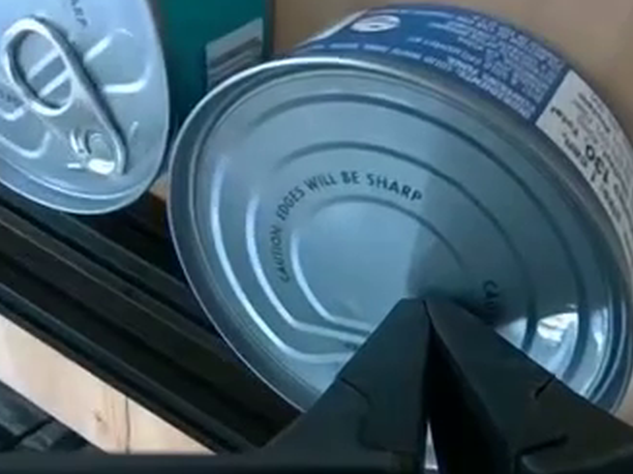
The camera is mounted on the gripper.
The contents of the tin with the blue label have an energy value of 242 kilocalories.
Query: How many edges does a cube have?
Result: Twelve edges
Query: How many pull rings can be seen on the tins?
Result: There is one pull ring in view.
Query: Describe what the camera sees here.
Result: Two metal tins with their round ends showing sit beside each other, the one on the right with a blue and white label and the one on the left with a pull ring. A dark gripper reaches in from the bottom of the picture. Dark rails and pale wood can be seen at the lower left.
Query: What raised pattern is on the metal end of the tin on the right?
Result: It has rounded ridges set one inside another.
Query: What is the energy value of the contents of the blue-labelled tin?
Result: 242 kilocalories
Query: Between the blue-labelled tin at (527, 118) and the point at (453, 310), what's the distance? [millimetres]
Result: 31 mm
